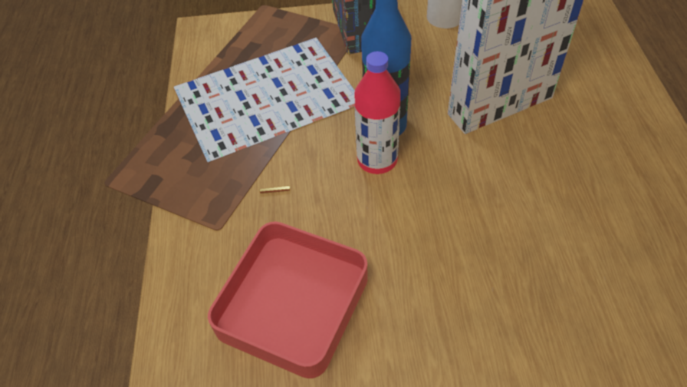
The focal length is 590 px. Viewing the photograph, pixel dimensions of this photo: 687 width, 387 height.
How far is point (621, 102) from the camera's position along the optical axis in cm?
105.2

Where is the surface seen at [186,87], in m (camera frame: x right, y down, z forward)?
(-0.297, -0.199, 1.124)

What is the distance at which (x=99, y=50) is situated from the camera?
2.353m

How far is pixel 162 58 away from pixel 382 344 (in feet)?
6.003

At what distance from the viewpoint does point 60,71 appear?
7.508 feet

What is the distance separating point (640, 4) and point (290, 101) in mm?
1903

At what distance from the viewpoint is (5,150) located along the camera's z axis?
2048mm

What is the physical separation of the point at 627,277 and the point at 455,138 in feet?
1.139

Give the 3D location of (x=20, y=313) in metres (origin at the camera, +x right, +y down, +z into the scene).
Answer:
(-0.908, 0.337, 1.669)

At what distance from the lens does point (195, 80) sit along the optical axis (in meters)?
1.135

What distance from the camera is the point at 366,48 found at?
889 mm

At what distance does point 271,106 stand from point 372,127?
10.48 inches

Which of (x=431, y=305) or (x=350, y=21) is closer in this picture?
(x=431, y=305)

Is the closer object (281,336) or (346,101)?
(281,336)

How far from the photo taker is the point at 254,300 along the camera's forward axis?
0.848 meters

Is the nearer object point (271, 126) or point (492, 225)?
point (492, 225)

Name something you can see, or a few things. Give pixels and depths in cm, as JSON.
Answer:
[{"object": "bottle", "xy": [377, 117], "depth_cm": 87.3}, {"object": "tray", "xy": [290, 299], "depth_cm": 84.7}]

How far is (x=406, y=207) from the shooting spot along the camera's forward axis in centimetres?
93.7
